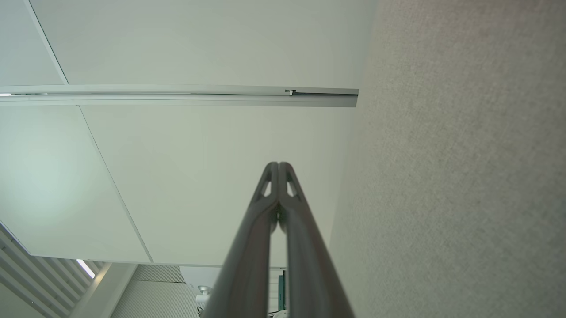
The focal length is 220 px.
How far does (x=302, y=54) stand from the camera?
662 millimetres

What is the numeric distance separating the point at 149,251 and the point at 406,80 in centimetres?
149.1

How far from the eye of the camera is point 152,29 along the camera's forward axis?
636 mm

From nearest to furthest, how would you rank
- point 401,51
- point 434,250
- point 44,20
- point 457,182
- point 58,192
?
point 457,182 < point 434,250 < point 401,51 < point 44,20 < point 58,192

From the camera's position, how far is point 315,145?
833mm

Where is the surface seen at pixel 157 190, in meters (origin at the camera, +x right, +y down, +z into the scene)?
(-0.565, 0.155, 0.977)

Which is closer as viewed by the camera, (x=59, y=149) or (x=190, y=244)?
(x=59, y=149)

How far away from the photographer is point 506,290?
0.13 meters

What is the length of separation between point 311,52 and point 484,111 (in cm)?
58.9

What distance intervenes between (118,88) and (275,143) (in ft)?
1.90

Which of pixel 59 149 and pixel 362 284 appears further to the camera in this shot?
pixel 59 149

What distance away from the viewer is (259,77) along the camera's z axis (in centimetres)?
70.4

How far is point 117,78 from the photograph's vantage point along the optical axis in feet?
2.35

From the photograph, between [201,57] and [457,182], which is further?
[201,57]

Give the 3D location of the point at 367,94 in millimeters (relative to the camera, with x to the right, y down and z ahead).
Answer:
(143, -103, 362)

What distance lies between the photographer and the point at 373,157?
321 millimetres

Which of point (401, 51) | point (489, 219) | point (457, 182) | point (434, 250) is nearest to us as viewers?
point (489, 219)

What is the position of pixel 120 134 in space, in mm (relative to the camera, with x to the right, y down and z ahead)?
(-630, -82, 831)

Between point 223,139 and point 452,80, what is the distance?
751 mm

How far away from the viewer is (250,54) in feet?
2.19

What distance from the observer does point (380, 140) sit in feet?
0.98

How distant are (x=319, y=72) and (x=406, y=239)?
1.898 ft

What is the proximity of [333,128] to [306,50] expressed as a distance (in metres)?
0.28
